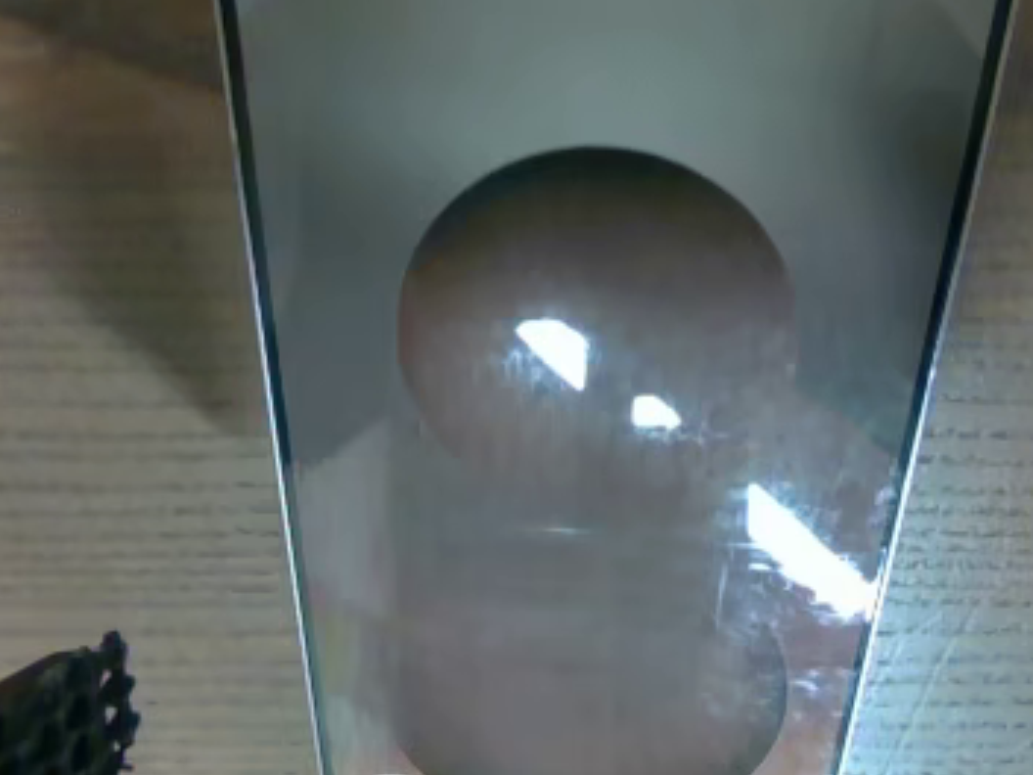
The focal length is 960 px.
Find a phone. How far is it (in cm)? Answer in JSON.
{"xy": [611, 68], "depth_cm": 9.7}
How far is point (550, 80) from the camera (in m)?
0.097
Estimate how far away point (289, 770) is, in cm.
15.3
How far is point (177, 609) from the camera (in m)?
0.137
